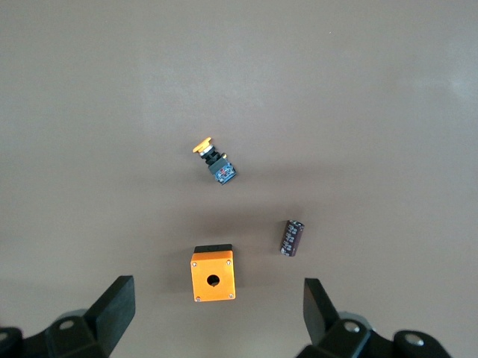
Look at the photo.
the move, not forward, that aims the claw at the button?
[a] 1.2 in left and 1.9 in down
[b] 1.2 in right and 1.9 in up
[c] 1.2 in left and 1.9 in up
[d] 1.2 in right and 1.9 in down
[c]
Forward distance along the approach axis, fingertips to the cube?
[a] 12.5 in
[b] 6.3 in
[a]
Which way is the cube, left or right of the gripper jaws?
[a] right
[b] left
[b]
What's the remaining forward stroke to the cylinder?
[a] 3.3 in
[b] 6.8 in
[c] 13.9 in
[d] 28.8 in
[c]
What's the z-distance of the button from the camera?
[a] 36.0 in
[b] 10.5 in
[c] 19.4 in
[c]
